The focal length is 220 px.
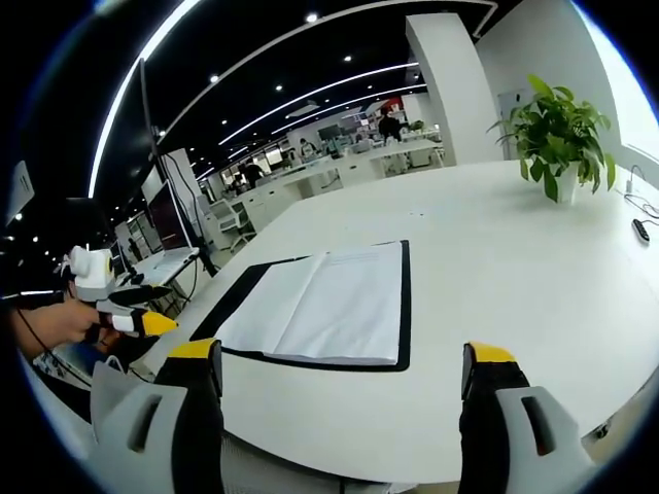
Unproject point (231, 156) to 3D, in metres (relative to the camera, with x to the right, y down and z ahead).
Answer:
(-3.050, -2.696, 5.237)

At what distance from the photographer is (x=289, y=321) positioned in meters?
0.361

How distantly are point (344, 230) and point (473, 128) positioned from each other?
2577 millimetres

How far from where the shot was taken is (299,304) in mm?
396

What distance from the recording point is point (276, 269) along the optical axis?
57.8cm

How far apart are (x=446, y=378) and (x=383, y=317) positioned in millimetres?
127

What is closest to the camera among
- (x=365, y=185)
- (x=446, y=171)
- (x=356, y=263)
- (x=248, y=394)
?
(x=248, y=394)

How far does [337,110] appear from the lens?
17.794 feet

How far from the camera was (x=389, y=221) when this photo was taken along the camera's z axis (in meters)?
0.605

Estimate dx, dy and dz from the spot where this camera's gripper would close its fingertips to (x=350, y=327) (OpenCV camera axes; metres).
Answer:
(0.014, 0.048, 0.174)

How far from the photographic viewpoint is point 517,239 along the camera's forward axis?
338 mm

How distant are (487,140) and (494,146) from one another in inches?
5.29

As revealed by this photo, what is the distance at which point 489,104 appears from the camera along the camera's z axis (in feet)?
5.708

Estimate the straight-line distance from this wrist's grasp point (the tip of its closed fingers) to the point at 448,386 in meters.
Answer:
0.161

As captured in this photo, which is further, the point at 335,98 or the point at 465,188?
the point at 335,98

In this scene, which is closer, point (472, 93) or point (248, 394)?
point (248, 394)

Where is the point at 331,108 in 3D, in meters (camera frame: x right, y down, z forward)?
(-0.214, -4.207, 5.404)

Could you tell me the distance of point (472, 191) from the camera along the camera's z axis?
60.8 cm

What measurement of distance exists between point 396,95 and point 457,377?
708.8 centimetres

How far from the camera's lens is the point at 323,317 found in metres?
0.341

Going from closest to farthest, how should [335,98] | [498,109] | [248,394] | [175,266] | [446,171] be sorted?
[248,394], [175,266], [446,171], [498,109], [335,98]

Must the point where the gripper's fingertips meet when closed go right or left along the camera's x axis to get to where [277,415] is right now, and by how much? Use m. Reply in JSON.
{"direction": "left", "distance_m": 0.083}

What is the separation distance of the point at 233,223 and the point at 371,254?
123.04 inches

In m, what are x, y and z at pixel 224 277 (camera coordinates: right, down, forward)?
(-0.383, 0.087, 0.662)

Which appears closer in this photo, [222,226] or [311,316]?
[311,316]

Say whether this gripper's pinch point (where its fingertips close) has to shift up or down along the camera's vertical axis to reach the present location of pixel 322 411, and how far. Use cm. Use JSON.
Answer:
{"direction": "down", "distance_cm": 13.0}

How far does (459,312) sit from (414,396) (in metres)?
0.138
